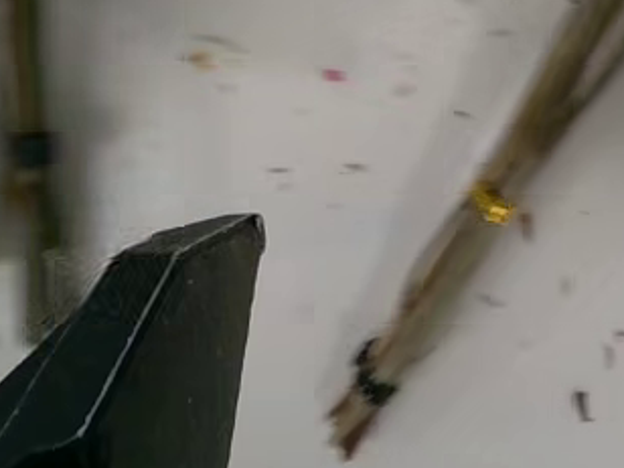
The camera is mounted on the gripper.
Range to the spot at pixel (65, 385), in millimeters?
69
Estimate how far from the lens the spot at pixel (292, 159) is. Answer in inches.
7.0
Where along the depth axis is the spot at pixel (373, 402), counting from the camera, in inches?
7.3
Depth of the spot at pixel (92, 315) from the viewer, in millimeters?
75
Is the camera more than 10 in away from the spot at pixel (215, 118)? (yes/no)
no
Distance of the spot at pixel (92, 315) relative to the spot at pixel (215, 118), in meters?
0.113
